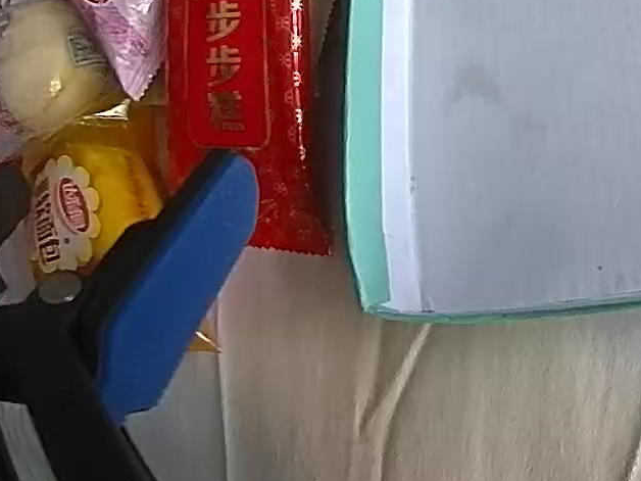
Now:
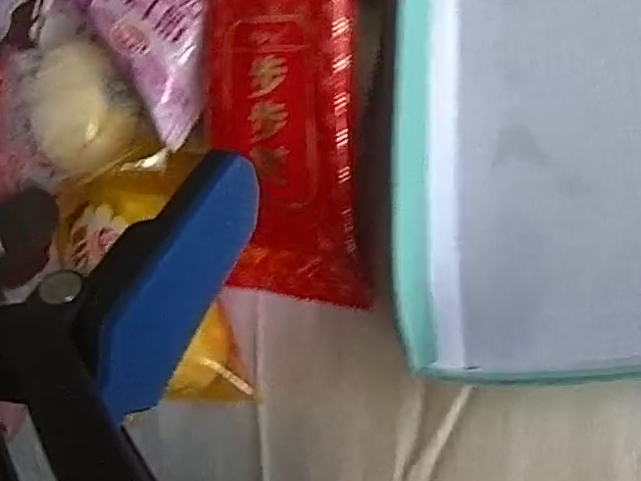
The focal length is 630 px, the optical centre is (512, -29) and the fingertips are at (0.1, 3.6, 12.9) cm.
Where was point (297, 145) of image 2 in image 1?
[252, 89]
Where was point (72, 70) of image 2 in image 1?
[38, 28]
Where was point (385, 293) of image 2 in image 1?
[341, 236]
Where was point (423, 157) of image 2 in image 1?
[377, 101]
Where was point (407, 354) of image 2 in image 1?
[363, 296]
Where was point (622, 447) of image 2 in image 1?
[583, 390]
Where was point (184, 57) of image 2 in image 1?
[144, 7]
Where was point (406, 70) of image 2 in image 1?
[361, 18]
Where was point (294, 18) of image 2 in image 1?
out of view
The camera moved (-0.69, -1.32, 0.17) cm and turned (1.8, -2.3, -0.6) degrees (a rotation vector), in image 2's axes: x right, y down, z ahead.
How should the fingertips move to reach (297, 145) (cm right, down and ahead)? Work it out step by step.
Match in image 1: (252, 89)
Lens distortion: too large to triangulate
Estimated depth ≈ 18.3 cm
Right of the camera ≈ -6.7 cm
Down from the camera ≈ 5.4 cm
From the fingertips = (right, down, depth) − fingertips = (-6.7, 5.4, 18.3) − (0.1, 3.6, 12.9) = (-6.8, 1.8, 5.4) cm
Would the fingertips close on that exact spot? no
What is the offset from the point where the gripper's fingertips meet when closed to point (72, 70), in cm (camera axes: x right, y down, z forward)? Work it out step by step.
Match in image 1: (38, 28)
Lens distortion: too large to triangulate
Estimated depth ≈ 21.5 cm
Right of the camera ≈ -18.5 cm
Down from the camera ≈ 4.2 cm
From the fingertips = (right, down, depth) − fingertips = (-18.5, 4.2, 21.5) − (0.1, 3.6, 12.9) = (-18.6, 0.6, 8.6) cm
Would the fingertips close on that exact spot? no
